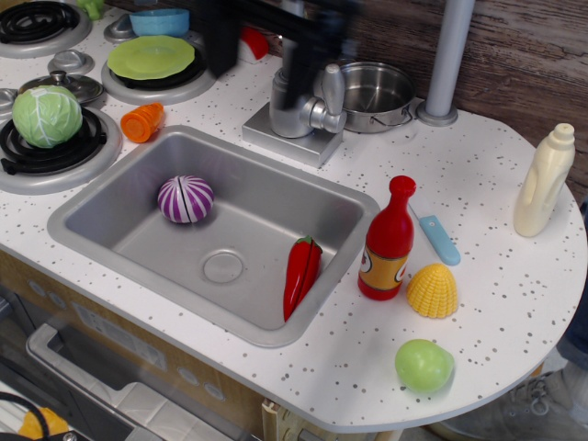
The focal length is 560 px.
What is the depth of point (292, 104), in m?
0.32
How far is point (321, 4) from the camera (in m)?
0.28
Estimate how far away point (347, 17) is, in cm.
28.1
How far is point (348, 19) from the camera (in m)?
0.28
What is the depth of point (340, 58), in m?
0.29
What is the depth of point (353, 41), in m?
0.29
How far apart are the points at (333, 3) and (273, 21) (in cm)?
3.8
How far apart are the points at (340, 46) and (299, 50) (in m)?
0.02
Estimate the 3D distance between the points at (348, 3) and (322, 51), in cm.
2.7
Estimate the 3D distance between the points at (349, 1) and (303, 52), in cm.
3.4
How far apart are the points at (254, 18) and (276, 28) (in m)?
0.01
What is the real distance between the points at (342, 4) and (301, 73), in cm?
4.0
